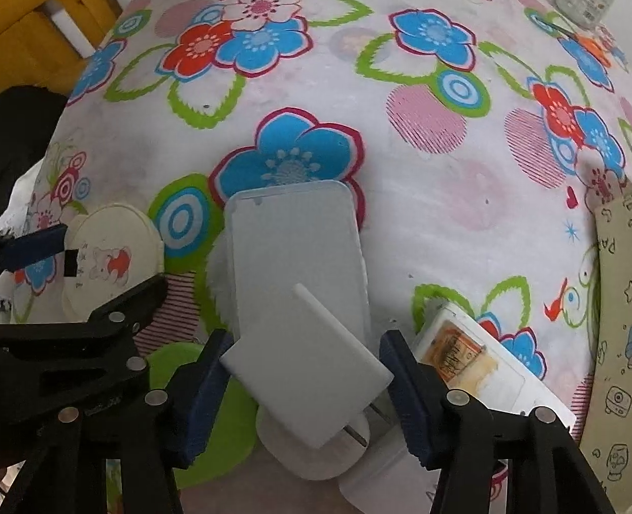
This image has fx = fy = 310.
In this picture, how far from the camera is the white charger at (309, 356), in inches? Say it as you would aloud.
Four inches.

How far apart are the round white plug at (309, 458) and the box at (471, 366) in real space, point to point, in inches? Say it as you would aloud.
Three inches.

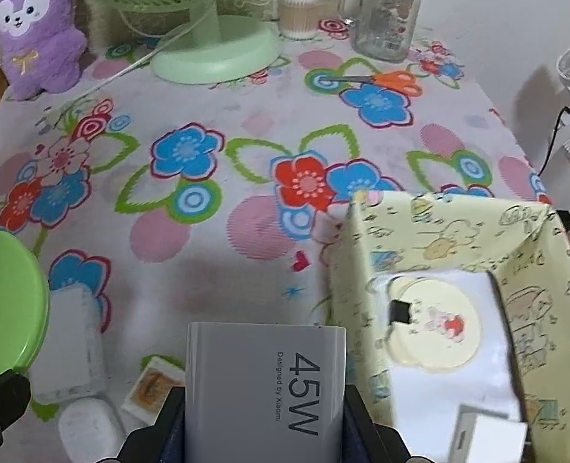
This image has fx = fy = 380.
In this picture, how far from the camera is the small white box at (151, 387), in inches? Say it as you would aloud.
Nine inches.

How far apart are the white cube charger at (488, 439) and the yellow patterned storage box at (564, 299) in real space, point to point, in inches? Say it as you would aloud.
Four inches.

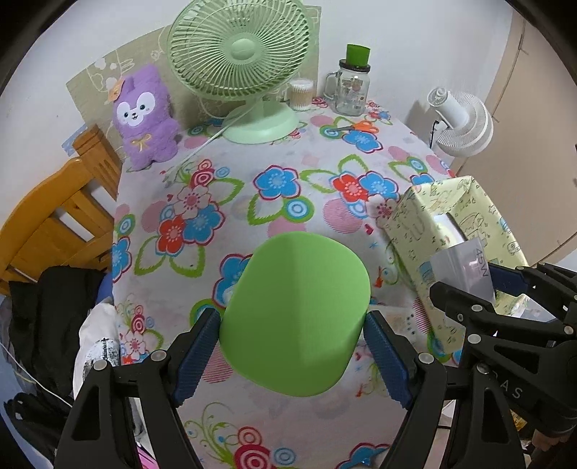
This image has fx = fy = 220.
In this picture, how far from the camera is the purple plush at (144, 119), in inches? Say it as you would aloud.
Twelve inches.

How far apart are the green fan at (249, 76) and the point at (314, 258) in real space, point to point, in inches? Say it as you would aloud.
Twelve inches.

